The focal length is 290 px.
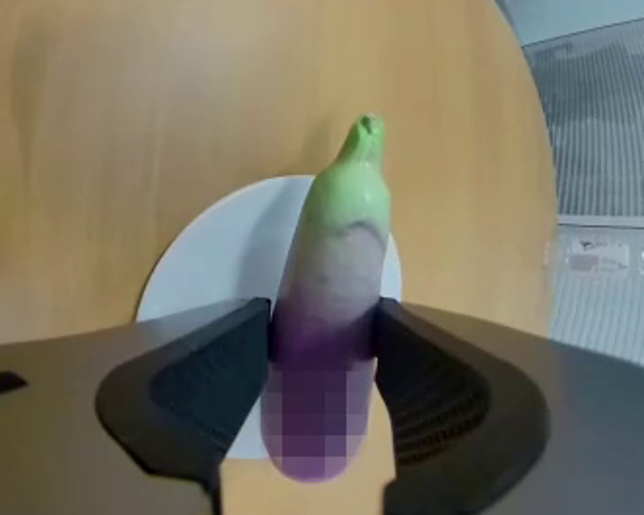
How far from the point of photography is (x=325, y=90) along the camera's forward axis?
15.2 cm

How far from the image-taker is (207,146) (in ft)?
0.402

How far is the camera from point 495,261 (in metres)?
0.346

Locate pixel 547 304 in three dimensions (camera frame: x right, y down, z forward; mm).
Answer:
(520, 142, 615)

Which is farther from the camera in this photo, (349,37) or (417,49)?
(417,49)

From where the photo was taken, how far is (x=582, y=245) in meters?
0.454

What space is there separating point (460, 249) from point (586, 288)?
0.680 metres

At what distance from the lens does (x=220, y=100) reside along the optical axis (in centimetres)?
12.0

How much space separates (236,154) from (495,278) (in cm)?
35.3

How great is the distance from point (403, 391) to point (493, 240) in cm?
30.5

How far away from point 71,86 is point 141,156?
0.042 m

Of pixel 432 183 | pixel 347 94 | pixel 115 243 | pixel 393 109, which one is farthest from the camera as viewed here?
pixel 432 183

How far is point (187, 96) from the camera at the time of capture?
11.1 centimetres

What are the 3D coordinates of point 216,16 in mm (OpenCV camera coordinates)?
(-54, -113, 105)

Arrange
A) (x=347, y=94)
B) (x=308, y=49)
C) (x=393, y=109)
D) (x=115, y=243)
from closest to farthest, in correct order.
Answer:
1. (x=115, y=243)
2. (x=308, y=49)
3. (x=347, y=94)
4. (x=393, y=109)

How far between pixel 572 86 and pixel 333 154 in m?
1.379

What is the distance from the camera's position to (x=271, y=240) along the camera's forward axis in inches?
5.57

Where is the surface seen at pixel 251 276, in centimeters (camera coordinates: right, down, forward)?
(-3.3, 1.0, 14.1)

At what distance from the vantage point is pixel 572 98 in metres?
0.837

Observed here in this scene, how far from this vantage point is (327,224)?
0.305ft

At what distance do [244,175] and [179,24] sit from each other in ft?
0.262

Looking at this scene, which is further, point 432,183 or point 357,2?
point 432,183
